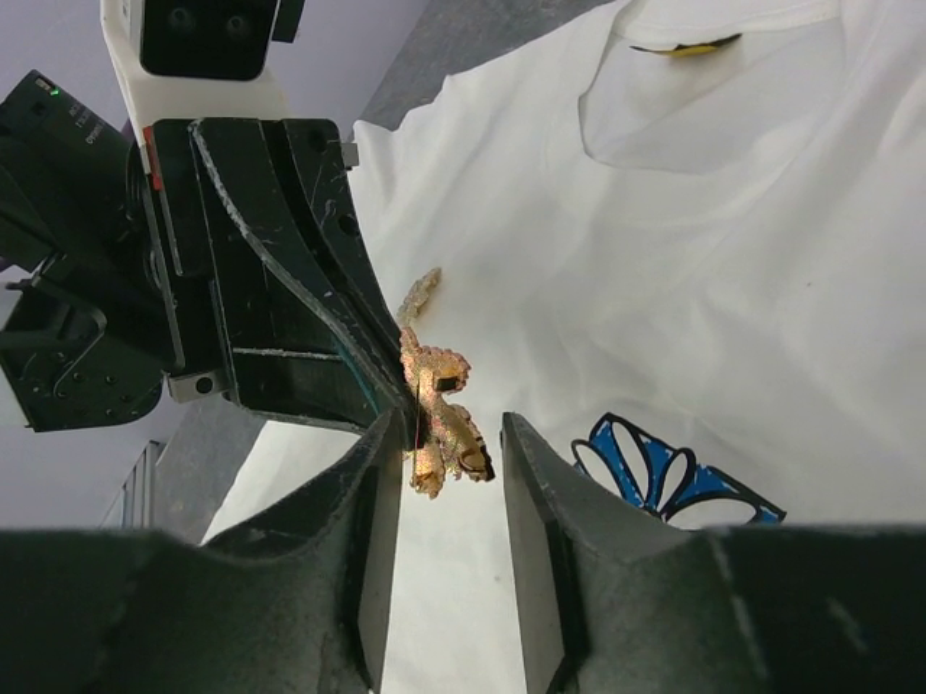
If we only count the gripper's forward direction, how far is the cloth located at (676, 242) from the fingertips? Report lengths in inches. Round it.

4 in.

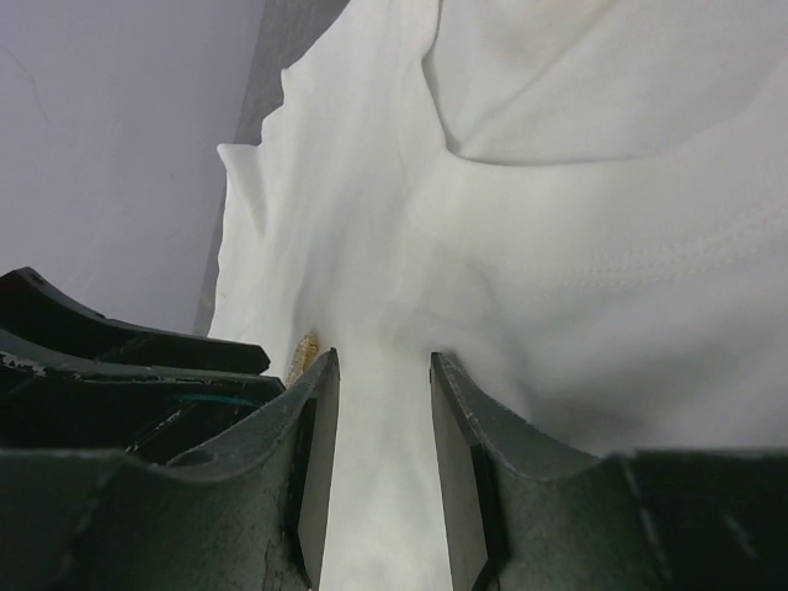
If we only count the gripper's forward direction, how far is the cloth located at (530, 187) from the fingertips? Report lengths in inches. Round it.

1 in.

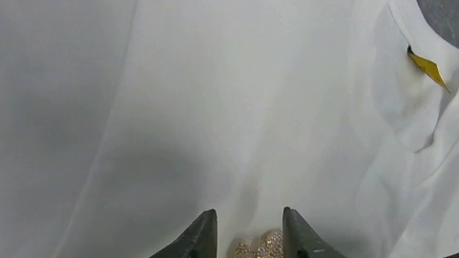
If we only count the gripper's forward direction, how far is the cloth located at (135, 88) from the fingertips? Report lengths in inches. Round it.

1 in.

